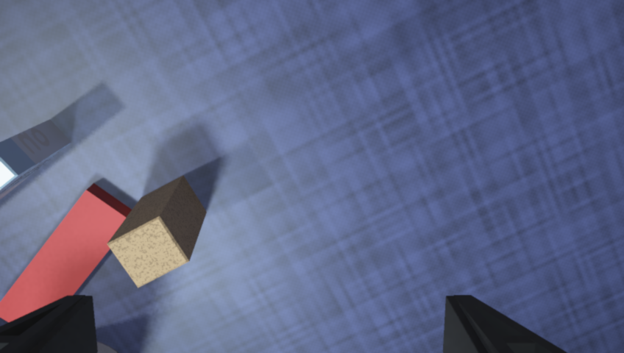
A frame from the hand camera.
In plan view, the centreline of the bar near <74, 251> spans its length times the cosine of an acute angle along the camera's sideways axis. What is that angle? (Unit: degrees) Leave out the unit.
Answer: 50
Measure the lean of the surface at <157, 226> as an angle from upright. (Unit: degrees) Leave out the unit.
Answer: 89
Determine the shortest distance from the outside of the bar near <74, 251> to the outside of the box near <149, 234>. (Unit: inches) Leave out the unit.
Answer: 0.3
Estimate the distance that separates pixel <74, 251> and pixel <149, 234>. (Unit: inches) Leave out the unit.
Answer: 2.9
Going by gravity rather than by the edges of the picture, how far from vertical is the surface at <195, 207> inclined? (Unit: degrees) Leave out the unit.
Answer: 0
